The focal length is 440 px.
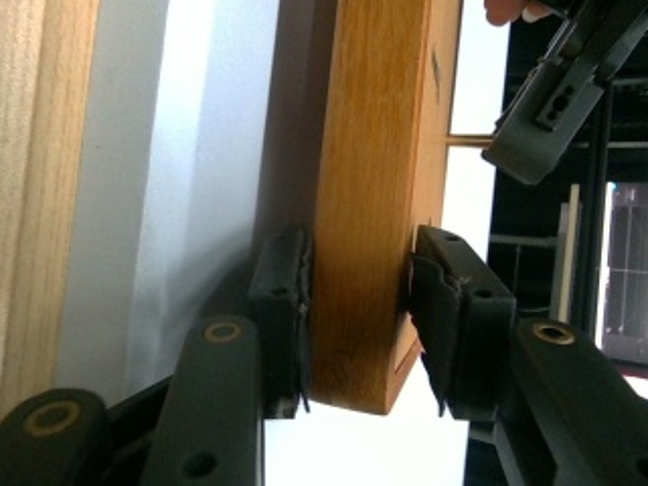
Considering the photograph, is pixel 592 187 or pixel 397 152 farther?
pixel 592 187

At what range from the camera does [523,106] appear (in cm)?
16.9

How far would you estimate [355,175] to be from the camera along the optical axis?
3.70 inches

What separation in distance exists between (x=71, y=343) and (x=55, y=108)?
48mm

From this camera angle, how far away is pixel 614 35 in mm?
139

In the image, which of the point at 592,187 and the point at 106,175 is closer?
the point at 106,175

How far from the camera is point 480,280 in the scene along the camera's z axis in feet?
0.258

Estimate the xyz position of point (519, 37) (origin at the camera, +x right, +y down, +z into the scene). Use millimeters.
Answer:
(645, -679, 1456)

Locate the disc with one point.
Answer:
[470,140]

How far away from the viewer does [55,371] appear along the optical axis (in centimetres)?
9.0

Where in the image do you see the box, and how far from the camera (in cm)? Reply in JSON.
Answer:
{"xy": [375, 203], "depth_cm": 9.3}

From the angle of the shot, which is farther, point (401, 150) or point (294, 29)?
point (294, 29)

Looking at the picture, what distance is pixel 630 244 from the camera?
181.7 cm

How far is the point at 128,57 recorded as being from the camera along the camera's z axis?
0.089 meters

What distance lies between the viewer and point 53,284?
0.088m

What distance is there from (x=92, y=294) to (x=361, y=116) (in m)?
0.067

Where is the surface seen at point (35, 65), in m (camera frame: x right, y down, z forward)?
(-0.054, -0.033, 0.081)

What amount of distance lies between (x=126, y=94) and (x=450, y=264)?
2.88 inches
